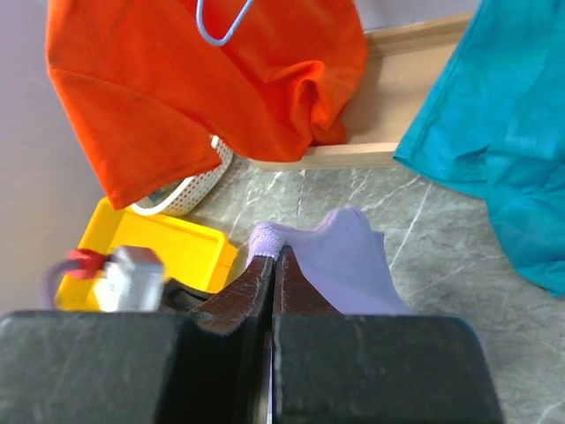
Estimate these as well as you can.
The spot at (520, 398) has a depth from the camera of 38.5 cm.
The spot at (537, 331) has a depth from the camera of 39.8 cm.
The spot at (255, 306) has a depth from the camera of 8.3 cm.
